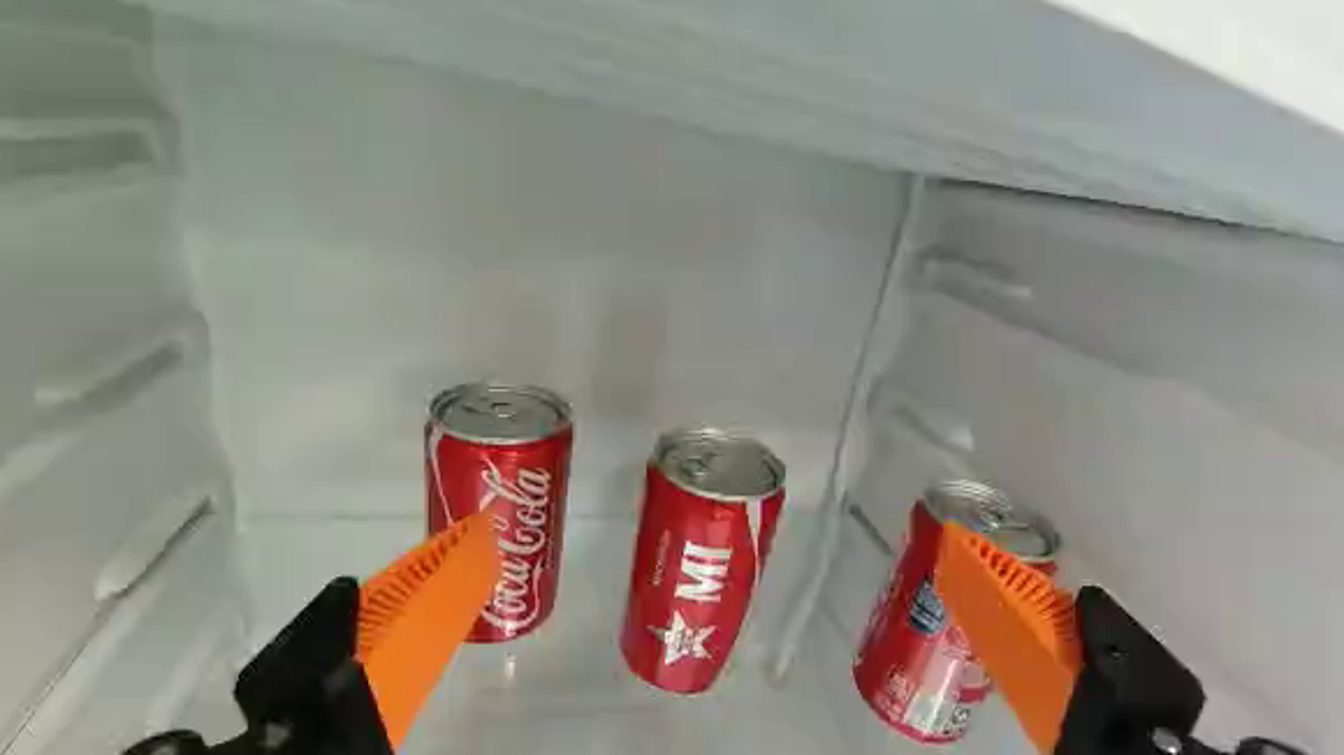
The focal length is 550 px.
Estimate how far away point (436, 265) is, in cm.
27.7
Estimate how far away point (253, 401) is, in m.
0.278
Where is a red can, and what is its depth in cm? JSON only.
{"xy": [499, 441], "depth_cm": 20.5}
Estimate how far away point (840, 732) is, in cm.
40.4
